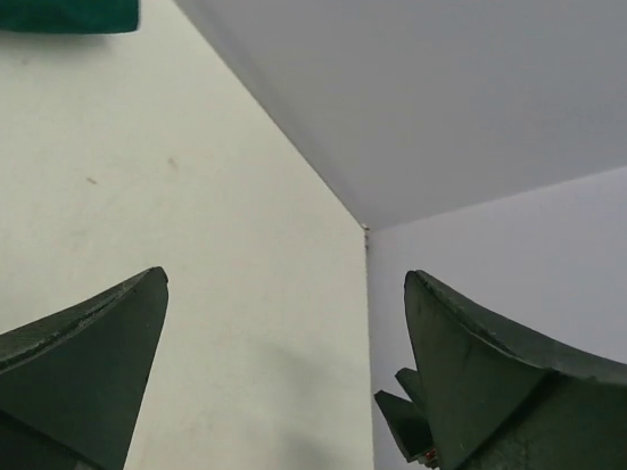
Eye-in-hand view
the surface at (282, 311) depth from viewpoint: 679mm
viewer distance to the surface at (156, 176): 509mm
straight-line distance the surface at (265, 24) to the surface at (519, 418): 764mm
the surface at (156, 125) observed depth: 527mm
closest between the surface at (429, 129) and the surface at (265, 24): The surface at (265, 24)
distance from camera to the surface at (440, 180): 1034mm
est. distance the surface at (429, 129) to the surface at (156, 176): 588mm
